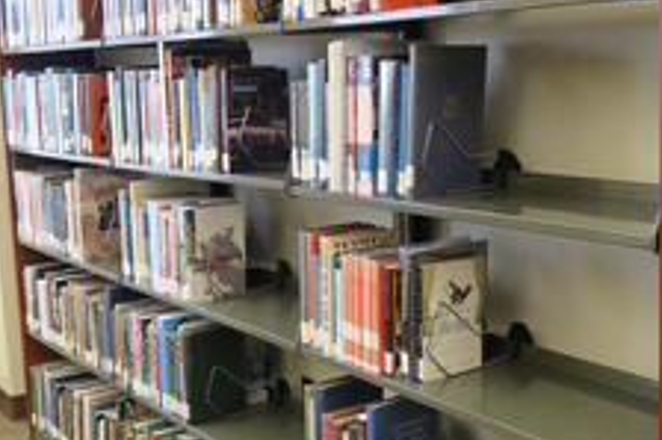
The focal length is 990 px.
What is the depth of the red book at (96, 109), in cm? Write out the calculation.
Opposite edges: (93, 72), (97, 156)
True span ≈ 26.0 cm
Apparent span = √((97 - 93)² + (156 - 72)²) = 84 px
Distance from the camera = focal length × true span / apparent span = 990 × 26.0 / 84 = 306.4 cm
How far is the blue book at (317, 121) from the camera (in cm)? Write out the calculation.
Opposite edges: (316, 60), (316, 183)
True span ≈ 25.4 cm
Apparent span = 183 - 60 = 123 px
Distance from the camera = focal length × true span / apparent span = 990 × 25.4 / 123 = 204.4 cm
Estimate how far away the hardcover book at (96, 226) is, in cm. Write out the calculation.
Opposite edges: (96, 171), (95, 264)
True span ≈ 30.0 cm
Apparent span = √((96 - 95)² + (264 - 171)²) = 93 px
Distance from the camera = focal length × true span / apparent span = 990 × 30.0 / 93 = 319.4 cm
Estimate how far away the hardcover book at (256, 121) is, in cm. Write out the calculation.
Opposite edges: (256, 65), (256, 175)
True span ≈ 26.3 cm
Apparent span = 175 - 65 = 110 px
Distance from the camera = focal length × true span / apparent span = 990 × 26.3 / 110 = 236.7 cm
